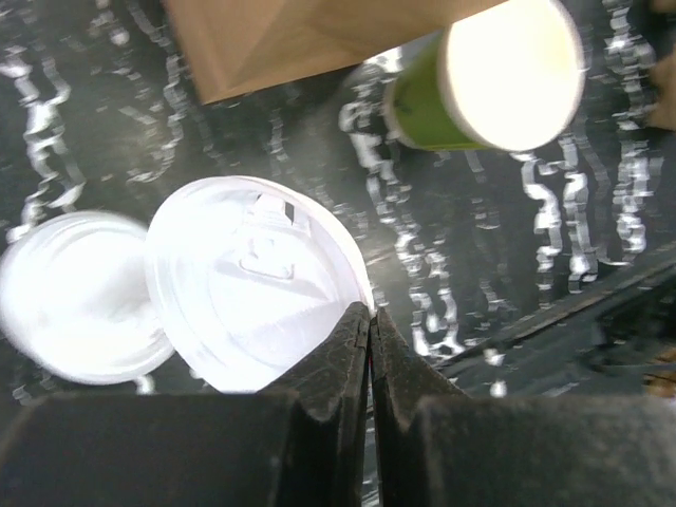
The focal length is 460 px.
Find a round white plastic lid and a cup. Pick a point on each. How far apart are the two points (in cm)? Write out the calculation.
Round white plastic lid: pixel (76, 317), depth ≈ 25.4 cm
Cup: pixel (487, 90), depth ≈ 24.3 cm
Offset in the image plane ≈ 25.9 cm
Depth offset = 25.4 - 24.3 = 1.1 cm
Straight-line distance = sqrt(offset in the image plane^2 + depth offset^2) = sqrt(25.9^2 + 1.1^2) = 25.9 cm
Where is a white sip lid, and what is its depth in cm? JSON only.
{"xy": [257, 275], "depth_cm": 15.8}
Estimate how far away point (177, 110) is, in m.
0.282
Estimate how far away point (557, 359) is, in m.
0.433
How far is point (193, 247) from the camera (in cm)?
15.9
